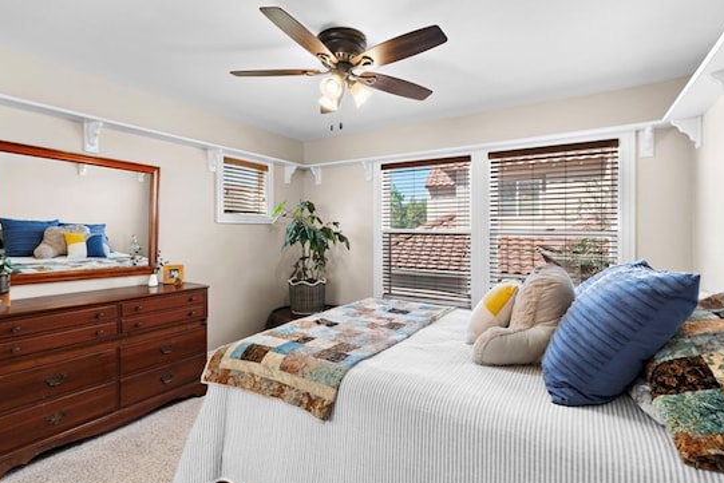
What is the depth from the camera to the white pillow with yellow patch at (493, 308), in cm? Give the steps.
Edges: (518, 282), (467, 343)
True size across the line of sight ≈ 38.5 cm
Size in pixels = √((518 − 467)² + (343 − 282)²) = 80 px
Focal length ≈ 380 px
Distance = focal length × true size / size in pixels = 380 × 38.5 / 80 = 182.9 cm
